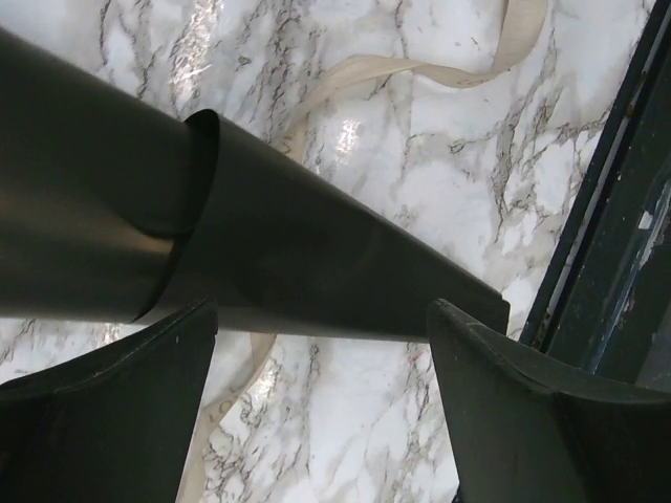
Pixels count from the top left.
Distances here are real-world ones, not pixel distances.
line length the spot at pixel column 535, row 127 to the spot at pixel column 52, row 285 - 31.8 cm
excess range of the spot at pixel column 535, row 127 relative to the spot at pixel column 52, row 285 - 15.0 cm
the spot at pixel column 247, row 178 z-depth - 17.3 cm
